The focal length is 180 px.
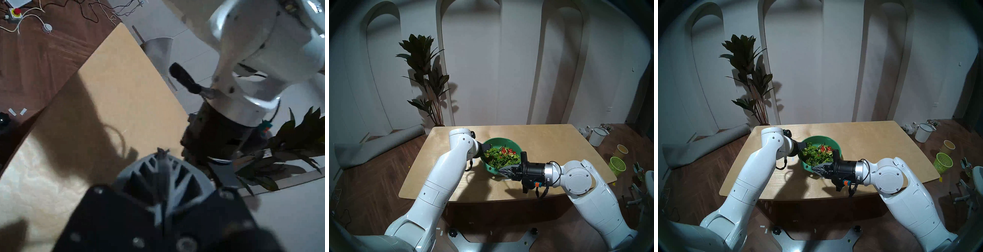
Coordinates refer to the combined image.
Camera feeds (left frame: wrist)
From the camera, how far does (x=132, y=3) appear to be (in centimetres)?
198.1

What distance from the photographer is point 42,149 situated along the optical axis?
0.212 meters

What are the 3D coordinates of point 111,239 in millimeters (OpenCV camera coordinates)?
(-17, 37, 58)

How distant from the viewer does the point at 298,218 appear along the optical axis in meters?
1.284

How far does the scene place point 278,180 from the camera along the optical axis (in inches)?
54.48

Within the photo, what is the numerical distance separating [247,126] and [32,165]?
25.1 centimetres

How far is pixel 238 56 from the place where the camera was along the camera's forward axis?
6.50 inches

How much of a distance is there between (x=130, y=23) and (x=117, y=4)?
27.5cm

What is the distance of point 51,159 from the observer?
219 millimetres

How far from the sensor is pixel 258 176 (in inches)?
56.18

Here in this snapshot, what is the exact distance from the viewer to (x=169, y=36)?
2.253 meters

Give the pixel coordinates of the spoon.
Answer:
(165, 172)

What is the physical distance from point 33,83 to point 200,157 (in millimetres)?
1079

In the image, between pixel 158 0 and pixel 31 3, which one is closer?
pixel 31 3

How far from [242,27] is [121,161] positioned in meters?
0.276

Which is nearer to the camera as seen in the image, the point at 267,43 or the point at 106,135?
the point at 267,43

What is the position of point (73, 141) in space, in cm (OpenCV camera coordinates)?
(-12.6, 2.3, 25.4)

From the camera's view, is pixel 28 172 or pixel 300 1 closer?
pixel 300 1
